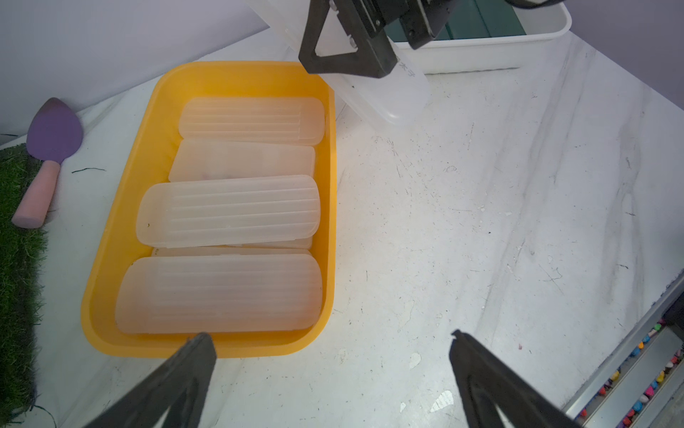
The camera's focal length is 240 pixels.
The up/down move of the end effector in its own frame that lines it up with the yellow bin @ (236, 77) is 0.092 m up.
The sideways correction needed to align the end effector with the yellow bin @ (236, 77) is 0.153 m left.
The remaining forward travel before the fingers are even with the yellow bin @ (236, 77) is 0.350 m.
